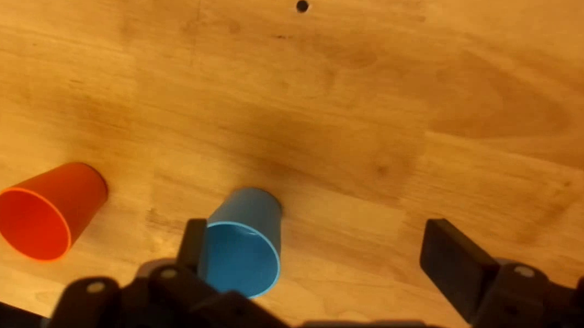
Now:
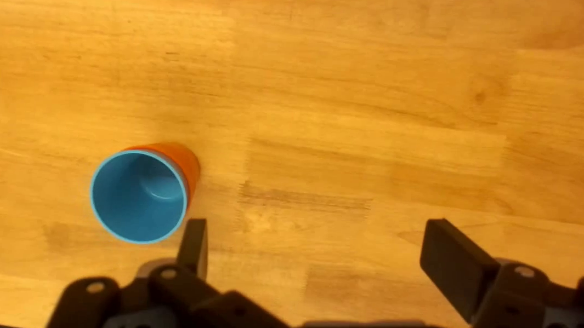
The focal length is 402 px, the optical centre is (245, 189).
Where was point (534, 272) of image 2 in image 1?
on the gripper
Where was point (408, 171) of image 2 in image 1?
[304, 227]
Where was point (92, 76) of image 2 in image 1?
[4, 91]
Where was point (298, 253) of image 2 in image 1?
hidden
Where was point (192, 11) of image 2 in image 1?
[94, 42]
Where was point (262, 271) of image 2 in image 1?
hidden
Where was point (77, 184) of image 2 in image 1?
[1, 186]
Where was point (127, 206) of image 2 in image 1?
[28, 228]
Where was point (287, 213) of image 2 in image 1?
hidden
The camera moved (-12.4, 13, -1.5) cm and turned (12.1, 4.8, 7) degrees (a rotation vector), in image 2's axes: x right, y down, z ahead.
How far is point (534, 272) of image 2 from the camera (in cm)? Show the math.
Match in image 1: it moves with the camera, so can't triangulate
Depth ≈ 11.5 cm
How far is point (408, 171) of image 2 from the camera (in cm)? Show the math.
Match in image 1: (304, 227)
Lens distortion: small
Without the rotation = (304, 227) rotated by (-12.1, -4.8, -7) degrees = (281, 309)
Parallax in y = 309 - 171 = 138 px
Pixels from centre = 309 - 189 = 120 px
Depth = (focal length × move down - pixels from centre × move ahead) / parallax = (402 × 13 - 120 × (-1.5)) / 138 = (5226 - (-180)) / 138 = 5406 / 138 = 39.2 cm
